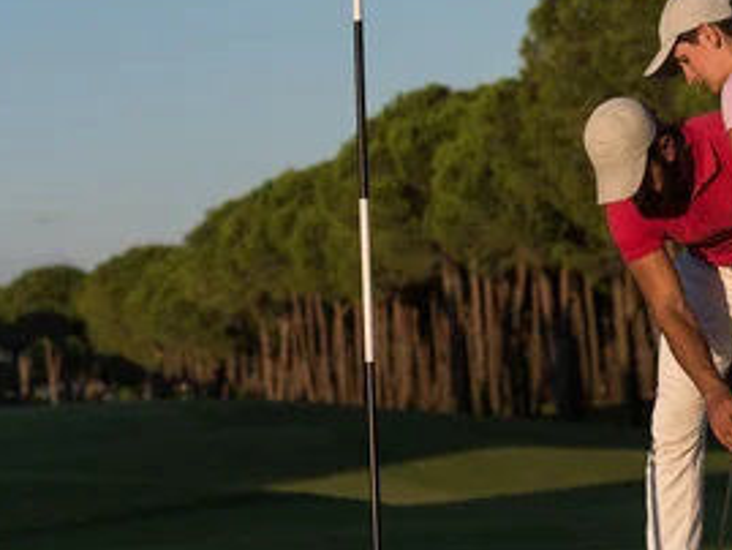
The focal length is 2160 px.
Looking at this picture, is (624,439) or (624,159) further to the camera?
(624,439)

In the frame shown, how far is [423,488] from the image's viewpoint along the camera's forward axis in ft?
140

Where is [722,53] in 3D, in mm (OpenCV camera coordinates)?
(1396, -869, 8430)

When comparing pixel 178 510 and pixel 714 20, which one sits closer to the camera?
pixel 714 20

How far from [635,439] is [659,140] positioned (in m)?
49.0

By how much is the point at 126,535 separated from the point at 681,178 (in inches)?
793

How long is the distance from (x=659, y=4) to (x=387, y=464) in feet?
56.5

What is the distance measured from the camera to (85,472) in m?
41.6

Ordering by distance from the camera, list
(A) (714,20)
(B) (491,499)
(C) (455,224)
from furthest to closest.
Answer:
(C) (455,224), (B) (491,499), (A) (714,20)

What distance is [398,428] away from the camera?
170 ft

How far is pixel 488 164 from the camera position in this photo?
72.9 metres

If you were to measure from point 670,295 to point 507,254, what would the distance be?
6603cm

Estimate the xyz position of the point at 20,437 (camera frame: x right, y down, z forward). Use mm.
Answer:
(-7487, 3515, 47399)

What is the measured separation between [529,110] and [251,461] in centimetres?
2422

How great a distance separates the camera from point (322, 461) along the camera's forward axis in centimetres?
4461

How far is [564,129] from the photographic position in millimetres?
61322

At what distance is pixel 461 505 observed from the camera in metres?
32.9

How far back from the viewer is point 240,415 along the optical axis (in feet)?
170

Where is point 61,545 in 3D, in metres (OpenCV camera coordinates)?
(-3.72, 3.31, 26.69)

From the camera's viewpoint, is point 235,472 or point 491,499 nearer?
point 491,499

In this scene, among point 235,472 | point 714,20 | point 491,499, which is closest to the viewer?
point 714,20

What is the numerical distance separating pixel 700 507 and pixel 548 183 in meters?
56.5

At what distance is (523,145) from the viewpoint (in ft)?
222
